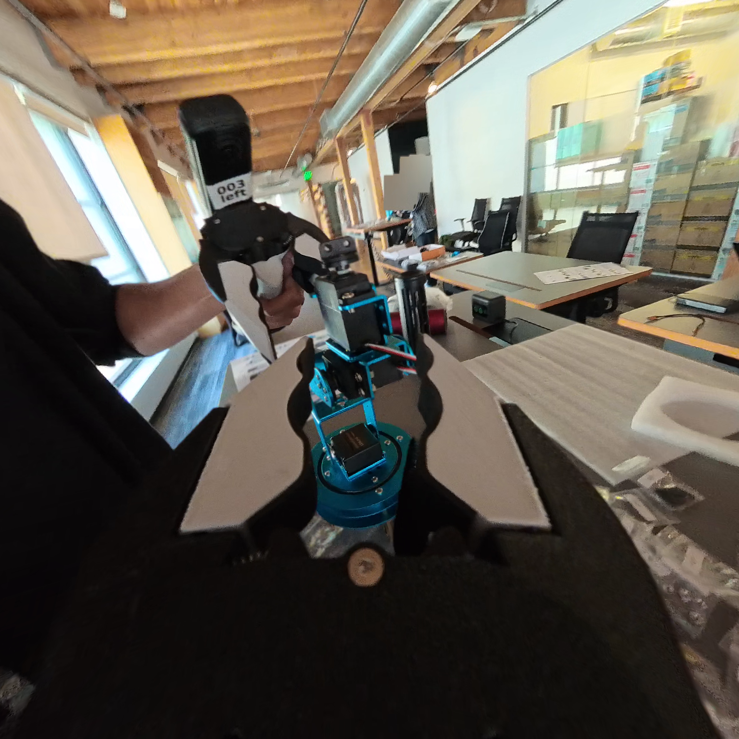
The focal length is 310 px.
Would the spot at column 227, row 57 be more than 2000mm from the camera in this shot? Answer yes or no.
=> yes
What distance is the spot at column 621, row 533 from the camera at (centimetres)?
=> about 6.0cm
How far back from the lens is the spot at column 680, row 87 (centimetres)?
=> about 296.4cm
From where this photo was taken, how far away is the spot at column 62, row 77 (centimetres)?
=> about 311.2cm
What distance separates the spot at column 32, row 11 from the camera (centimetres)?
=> about 274.5cm
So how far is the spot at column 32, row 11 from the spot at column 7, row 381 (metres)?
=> about 4.872m
